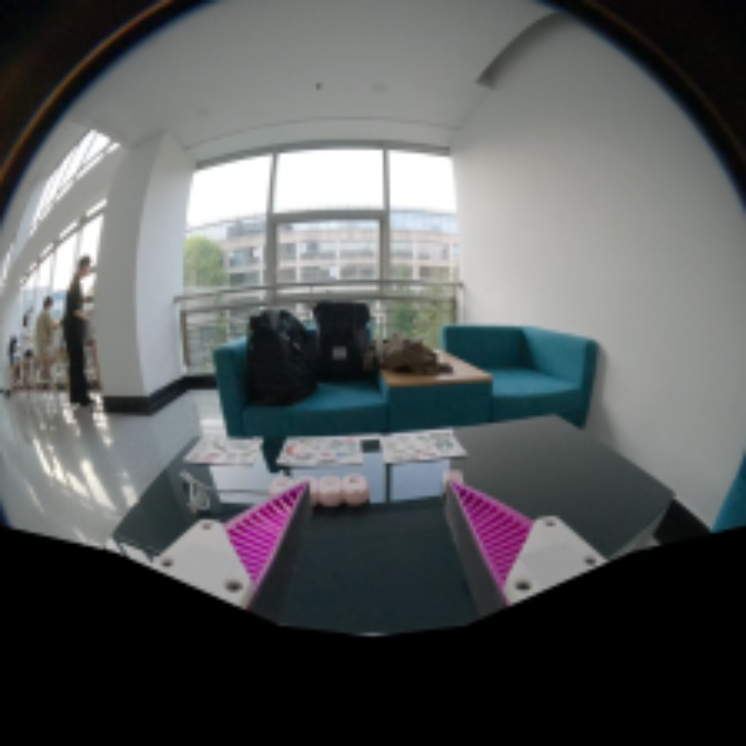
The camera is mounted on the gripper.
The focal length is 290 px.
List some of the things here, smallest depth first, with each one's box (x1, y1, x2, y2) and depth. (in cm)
- pink cup: [316, 476, 343, 506]; 52.1 cm
- pink cup: [266, 476, 296, 496]; 52.2 cm
- pink cup: [343, 473, 370, 506]; 52.5 cm
- printed paper sheet: [183, 436, 263, 466]; 69.7 cm
- printed paper sheet: [276, 436, 363, 466]; 72.8 cm
- printed paper sheet: [380, 430, 466, 463]; 75.5 cm
- black backpack: [246, 310, 316, 406]; 110.7 cm
- teal sofa: [213, 336, 386, 436]; 115.5 cm
- wooden side table: [380, 350, 493, 433]; 117.1 cm
- brown bag: [376, 336, 453, 376]; 123.2 cm
- black backpack: [313, 300, 370, 380]; 152.0 cm
- teal sofa: [440, 323, 596, 426]; 166.6 cm

